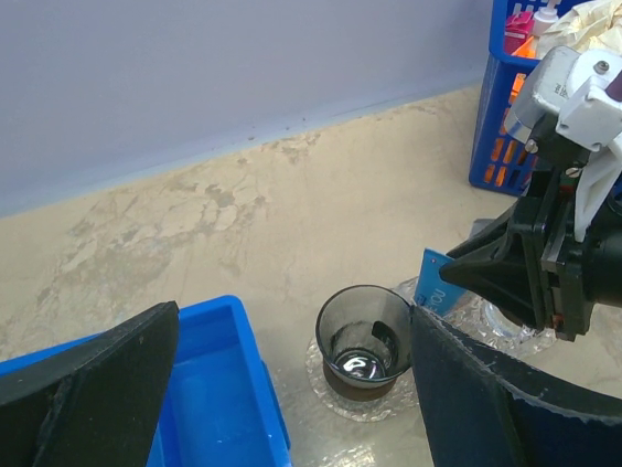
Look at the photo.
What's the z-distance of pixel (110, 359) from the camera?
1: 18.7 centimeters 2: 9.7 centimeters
2
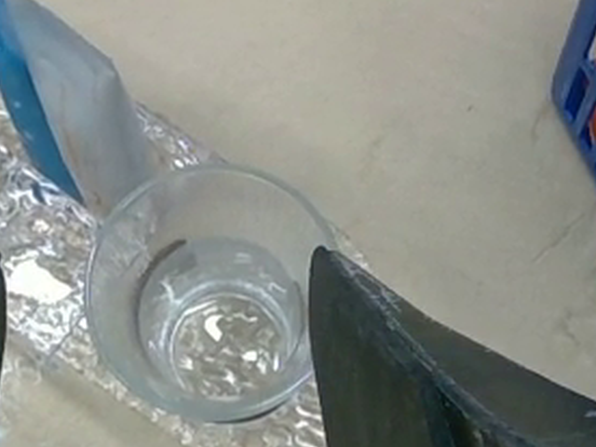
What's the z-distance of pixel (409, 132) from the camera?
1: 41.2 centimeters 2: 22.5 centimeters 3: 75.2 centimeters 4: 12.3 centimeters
1
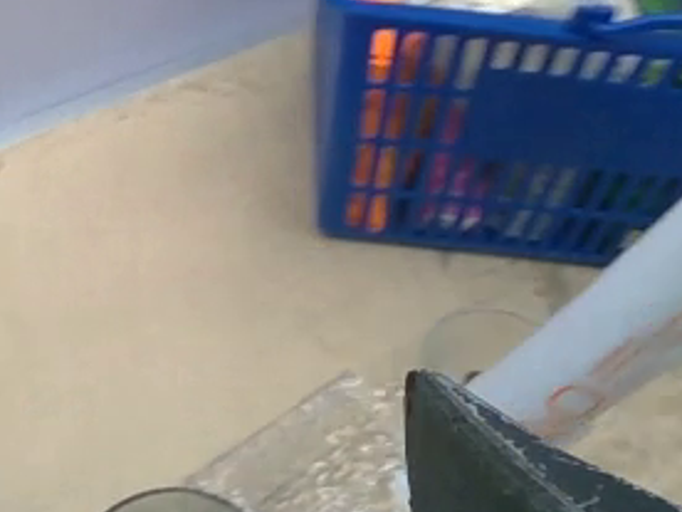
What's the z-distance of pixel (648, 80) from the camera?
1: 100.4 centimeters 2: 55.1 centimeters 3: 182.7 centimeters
2
